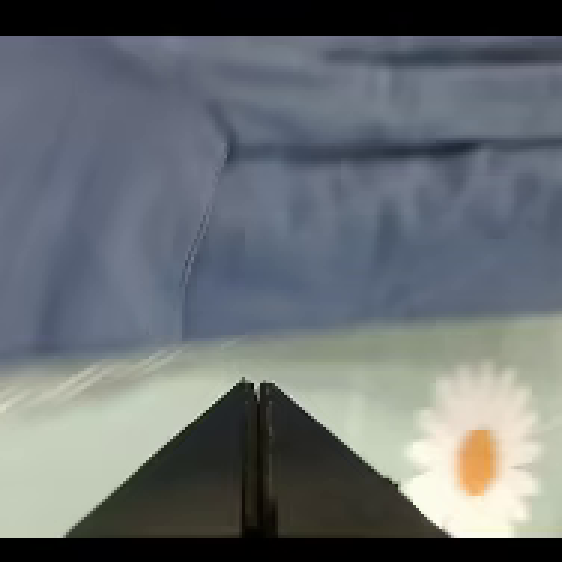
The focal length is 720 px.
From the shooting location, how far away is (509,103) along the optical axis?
441mm

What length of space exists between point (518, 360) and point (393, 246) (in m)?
0.12

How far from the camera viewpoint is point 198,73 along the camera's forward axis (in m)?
0.32

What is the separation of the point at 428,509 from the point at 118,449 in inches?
7.38

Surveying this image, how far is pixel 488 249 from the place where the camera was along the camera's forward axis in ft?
1.40

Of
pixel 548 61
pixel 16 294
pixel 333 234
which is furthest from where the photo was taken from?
pixel 548 61

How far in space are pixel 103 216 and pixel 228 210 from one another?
0.194ft

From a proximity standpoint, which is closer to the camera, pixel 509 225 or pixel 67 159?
pixel 67 159

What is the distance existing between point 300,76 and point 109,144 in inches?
4.22

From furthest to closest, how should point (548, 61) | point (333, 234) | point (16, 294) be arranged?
point (548, 61) → point (333, 234) → point (16, 294)

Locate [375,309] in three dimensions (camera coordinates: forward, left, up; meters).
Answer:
(0.371, -0.049, -0.015)

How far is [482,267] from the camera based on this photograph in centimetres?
42.2

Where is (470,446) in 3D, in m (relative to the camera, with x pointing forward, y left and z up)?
(0.411, -0.109, -0.095)

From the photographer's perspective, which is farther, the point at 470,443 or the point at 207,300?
the point at 470,443

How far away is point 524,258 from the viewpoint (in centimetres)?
44.5

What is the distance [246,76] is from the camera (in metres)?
0.33

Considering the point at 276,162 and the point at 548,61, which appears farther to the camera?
the point at 548,61

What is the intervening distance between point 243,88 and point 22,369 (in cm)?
15.8

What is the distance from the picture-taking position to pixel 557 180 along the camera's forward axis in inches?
18.36

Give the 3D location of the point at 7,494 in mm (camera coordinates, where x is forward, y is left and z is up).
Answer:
(260, 100, -79)

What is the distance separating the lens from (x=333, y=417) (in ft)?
1.16

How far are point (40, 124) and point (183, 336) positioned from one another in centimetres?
10.3

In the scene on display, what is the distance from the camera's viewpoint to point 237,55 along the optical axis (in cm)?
32.8
